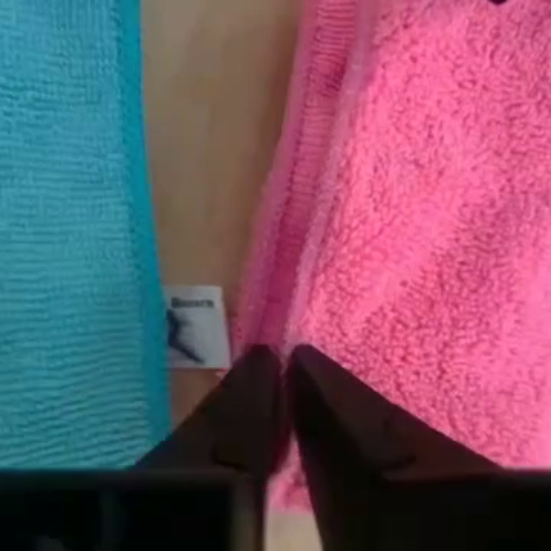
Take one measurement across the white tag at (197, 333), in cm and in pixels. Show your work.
Real size ≈ 1.9 cm
Endpoints: (196, 287), (199, 366)
Size in the image = √((199 − 196)² + (366 − 287)²) = 79 px
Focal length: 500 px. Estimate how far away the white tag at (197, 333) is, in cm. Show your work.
Distance = focal length × real size / size in the image = 500 × 1.9 / 79 = 12.0 cm
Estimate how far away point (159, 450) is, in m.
0.063
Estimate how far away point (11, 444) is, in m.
0.097
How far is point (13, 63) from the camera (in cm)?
10.3
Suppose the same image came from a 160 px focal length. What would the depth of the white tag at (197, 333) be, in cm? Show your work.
Distance = focal length × real size / size in the image = 160 × 1.9 / 79 = 3.8 cm
